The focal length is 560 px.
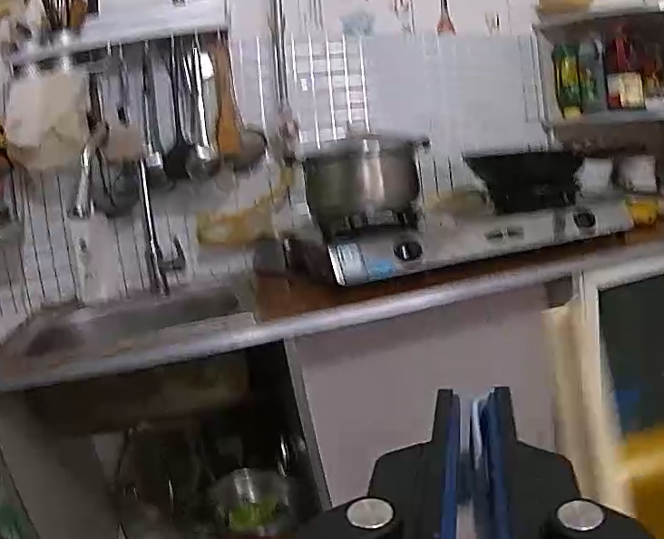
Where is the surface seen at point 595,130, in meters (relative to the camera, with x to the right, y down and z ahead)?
(0.837, -0.459, 1.633)

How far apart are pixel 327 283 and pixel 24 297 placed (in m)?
0.858

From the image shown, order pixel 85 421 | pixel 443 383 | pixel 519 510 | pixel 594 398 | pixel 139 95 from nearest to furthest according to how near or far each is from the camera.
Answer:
pixel 519 510 < pixel 594 398 < pixel 85 421 < pixel 443 383 < pixel 139 95

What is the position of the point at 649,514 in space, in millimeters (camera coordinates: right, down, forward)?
(77, 64, 116)

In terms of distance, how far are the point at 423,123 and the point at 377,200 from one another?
529 millimetres

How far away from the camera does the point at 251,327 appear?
0.914 meters

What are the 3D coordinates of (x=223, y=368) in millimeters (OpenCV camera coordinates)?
(-203, 177, 1009)

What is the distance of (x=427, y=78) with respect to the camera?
153.9cm

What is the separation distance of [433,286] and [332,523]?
3.013 ft

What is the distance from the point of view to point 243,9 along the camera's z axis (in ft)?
4.529

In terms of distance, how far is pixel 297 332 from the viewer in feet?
3.031

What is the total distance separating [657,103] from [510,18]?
21.06 inches

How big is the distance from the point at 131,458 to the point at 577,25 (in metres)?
1.819

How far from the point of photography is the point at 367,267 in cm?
100.7

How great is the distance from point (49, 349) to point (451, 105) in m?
1.241

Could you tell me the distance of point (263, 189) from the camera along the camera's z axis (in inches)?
56.68

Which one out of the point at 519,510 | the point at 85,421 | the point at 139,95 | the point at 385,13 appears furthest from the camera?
the point at 385,13

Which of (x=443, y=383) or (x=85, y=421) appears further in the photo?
(x=443, y=383)

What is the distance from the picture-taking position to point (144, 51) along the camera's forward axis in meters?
1.279

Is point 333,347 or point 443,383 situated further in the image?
point 443,383

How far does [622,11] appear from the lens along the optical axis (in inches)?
52.60

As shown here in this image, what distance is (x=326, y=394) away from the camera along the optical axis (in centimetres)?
100.5
